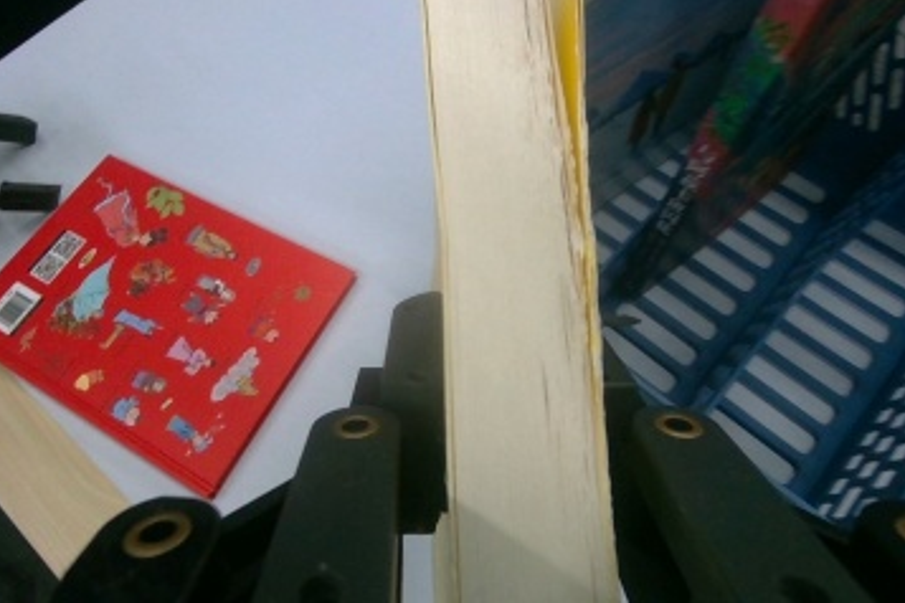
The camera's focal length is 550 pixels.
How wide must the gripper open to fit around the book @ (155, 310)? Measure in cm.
Roughly 17.0 cm.

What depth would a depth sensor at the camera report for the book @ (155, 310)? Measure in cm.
Roughly 39.0 cm.

